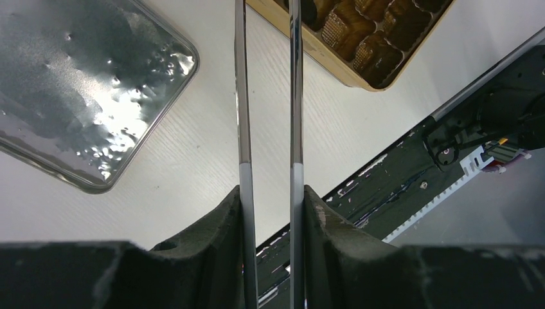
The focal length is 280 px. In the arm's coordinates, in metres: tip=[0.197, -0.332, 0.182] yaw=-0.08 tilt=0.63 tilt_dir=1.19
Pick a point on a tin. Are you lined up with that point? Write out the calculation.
Tin: at (360, 47)
Where the gripper would land, going straight down: (241, 130)
Offset right in the image ≈ 0.125 m
Offset up in the image ≈ 0.085 m
Image right, in the arm's axes = (cos(yaw), sin(yaw)) = (cos(-0.08), sin(-0.08)) = (0.997, -0.080)
Image up, in the arm's axes = (-sin(yaw), cos(yaw)) = (0.080, 0.997)
Move = offset right × image right + offset up × image up = 0.125 × (0.997, -0.080) + 0.085 × (0.080, 0.997) = (0.131, 0.075) m
New position = tip + move = (0.197, -0.332) + (0.131, 0.075) = (0.328, -0.257) m
Distance to move = √(0.131² + 0.075²) = 0.151 m
Lined up (within 0.02 m)? 0.151 ≥ 0.02, so no
